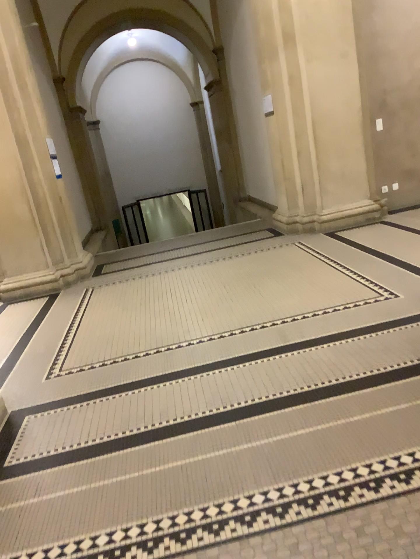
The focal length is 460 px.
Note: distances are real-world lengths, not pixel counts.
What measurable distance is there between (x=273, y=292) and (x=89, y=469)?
2350 mm

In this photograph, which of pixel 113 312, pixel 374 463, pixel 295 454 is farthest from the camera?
pixel 113 312

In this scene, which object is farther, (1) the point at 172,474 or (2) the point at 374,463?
(1) the point at 172,474

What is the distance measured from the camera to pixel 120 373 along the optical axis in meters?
3.18

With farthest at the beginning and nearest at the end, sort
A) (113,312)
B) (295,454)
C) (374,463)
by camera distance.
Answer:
(113,312) > (295,454) > (374,463)

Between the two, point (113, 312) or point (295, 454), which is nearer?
point (295, 454)

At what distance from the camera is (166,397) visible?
2.74 metres

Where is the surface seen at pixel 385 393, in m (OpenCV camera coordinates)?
(0.90, 0.61, 2.35)

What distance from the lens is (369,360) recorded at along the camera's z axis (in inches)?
106

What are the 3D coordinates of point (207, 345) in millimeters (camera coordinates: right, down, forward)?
(-8, 520, 3352)

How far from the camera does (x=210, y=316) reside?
12.7 feet

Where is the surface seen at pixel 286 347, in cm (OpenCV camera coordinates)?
(52, 49, 307)

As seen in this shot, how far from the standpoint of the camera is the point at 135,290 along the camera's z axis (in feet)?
16.4

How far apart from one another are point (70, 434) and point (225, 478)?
1.01 meters

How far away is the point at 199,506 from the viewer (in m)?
1.85

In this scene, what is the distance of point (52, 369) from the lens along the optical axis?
346cm

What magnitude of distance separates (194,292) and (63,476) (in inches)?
99.5

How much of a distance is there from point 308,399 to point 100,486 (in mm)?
1104

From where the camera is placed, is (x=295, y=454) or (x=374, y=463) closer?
(x=374, y=463)

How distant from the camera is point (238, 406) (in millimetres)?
2492

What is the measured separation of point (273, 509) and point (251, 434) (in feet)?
1.59

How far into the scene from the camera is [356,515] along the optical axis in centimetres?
167

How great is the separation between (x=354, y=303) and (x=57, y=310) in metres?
3.01
